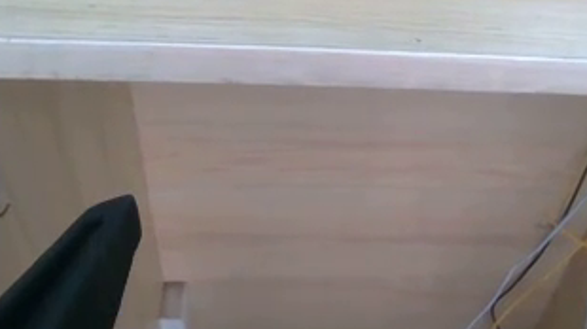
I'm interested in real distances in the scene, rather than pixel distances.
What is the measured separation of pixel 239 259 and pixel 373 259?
23.1cm

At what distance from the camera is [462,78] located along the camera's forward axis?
0.306 m

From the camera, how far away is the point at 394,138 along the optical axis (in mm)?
899

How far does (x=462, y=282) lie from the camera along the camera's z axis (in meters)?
1.118

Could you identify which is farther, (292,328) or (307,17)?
(292,328)

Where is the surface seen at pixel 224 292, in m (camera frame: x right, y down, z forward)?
(-0.126, 0.231, 1.107)

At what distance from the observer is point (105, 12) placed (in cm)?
31.4

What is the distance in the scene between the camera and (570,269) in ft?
3.535

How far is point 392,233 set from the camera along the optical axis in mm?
1027

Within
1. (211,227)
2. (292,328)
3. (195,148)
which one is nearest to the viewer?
(195,148)

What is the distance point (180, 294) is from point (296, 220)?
248 mm

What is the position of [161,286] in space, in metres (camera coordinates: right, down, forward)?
(-0.222, 0.206, 1.041)

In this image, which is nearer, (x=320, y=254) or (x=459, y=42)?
(x=459, y=42)

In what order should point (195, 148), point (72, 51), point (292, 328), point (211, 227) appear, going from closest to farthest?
point (72, 51), point (195, 148), point (211, 227), point (292, 328)

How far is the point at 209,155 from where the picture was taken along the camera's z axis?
90.5 cm

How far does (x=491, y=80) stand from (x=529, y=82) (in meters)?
0.020

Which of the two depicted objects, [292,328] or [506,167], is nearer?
[506,167]

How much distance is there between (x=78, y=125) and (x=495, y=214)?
2.203 ft

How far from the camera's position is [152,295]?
973 millimetres

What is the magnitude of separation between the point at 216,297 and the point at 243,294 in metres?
0.049

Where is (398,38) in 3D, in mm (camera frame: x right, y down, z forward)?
(50, -59, 303)

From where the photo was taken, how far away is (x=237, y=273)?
107.7 centimetres

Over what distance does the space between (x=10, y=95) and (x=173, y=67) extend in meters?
0.222
